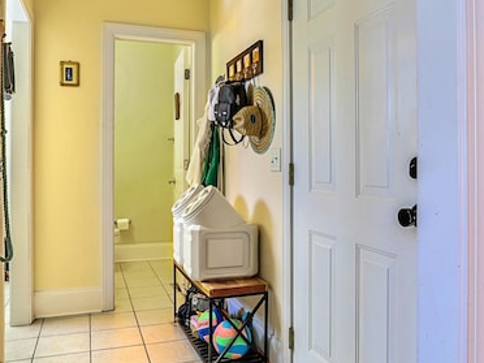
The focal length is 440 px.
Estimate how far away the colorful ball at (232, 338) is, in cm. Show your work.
Endpoints: (232, 319), (232, 359)
Real span ≈ 22.6 cm
Span in the image = 359 - 319 = 40 px
Distance = focal length × real span / span in the image = 440 × 22.6 / 40 = 248.6 cm
